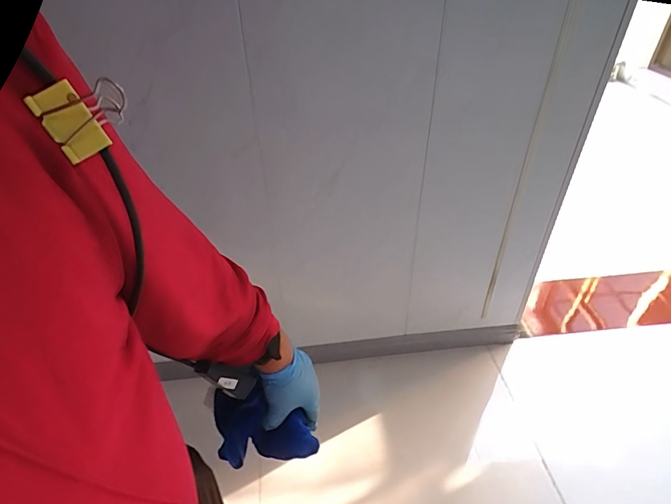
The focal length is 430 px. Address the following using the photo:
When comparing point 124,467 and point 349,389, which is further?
point 349,389

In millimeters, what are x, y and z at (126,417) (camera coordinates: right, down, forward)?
(-106, 84, 218)

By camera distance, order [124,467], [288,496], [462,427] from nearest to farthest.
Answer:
1. [124,467]
2. [288,496]
3. [462,427]

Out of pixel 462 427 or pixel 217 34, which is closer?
pixel 217 34

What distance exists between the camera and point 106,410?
0.21 meters

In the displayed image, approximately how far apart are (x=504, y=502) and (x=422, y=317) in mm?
534

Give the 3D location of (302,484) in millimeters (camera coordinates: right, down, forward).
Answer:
(-86, 612, 1131)

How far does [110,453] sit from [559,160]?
1075 mm

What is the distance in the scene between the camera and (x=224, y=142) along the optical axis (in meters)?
1.15

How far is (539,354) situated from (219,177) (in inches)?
46.99

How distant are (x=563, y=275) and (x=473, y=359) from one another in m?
0.54

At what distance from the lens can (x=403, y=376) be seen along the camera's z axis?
4.680ft

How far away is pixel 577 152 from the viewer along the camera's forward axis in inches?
39.14

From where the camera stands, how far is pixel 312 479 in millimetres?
1138

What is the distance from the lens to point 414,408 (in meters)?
1.39

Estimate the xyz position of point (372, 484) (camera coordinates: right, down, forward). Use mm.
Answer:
(99, 630, 1165)

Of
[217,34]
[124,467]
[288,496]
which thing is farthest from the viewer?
[288,496]

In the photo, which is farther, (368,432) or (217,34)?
(368,432)

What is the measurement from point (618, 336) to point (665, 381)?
0.782 ft

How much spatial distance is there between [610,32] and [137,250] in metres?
0.78

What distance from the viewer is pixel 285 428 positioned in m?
0.58

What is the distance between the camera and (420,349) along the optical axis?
56.35 inches

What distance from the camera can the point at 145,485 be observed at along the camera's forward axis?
0.708ft
